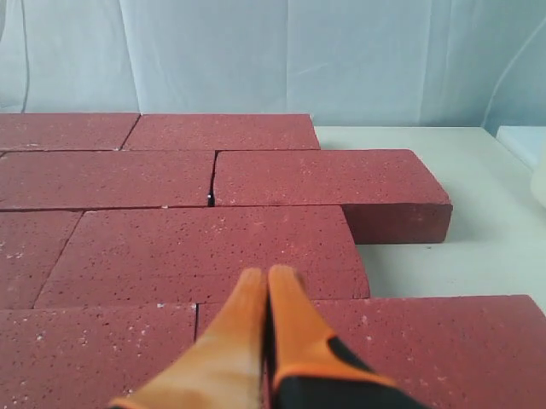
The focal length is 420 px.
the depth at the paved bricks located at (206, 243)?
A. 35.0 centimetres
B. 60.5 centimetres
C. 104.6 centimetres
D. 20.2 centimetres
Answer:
A
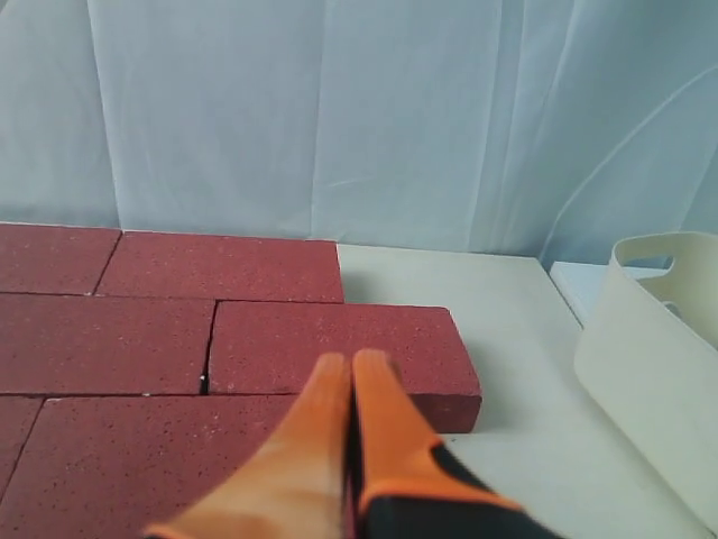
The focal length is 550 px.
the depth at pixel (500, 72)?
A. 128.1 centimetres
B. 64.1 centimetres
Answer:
B
